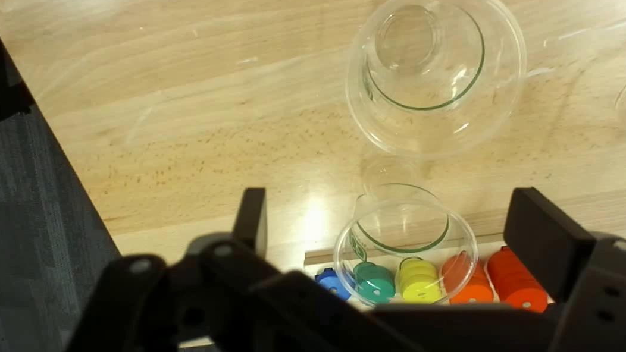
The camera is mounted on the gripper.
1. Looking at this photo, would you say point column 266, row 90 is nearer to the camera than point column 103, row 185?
Yes
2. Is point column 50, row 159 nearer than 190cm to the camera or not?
Yes
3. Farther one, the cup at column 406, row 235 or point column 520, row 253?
cup at column 406, row 235
